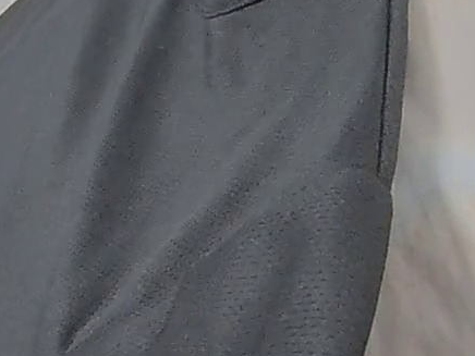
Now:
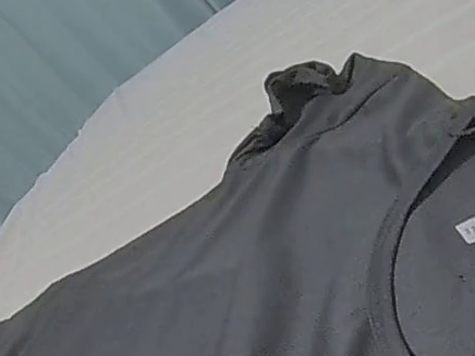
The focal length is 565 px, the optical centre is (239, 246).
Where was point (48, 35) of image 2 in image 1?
out of view
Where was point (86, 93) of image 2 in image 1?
out of view
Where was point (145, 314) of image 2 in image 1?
out of view
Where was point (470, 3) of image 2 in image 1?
out of view
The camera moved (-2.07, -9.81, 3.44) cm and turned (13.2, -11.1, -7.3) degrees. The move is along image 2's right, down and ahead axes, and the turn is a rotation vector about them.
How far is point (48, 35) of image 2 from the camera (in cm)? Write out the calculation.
In image 1: out of view, so can't triangulate
Depth by eye ≈ 200.4 cm
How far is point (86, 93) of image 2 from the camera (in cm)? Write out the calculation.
In image 1: out of view, so can't triangulate
Depth by eye ≈ 214.6 cm
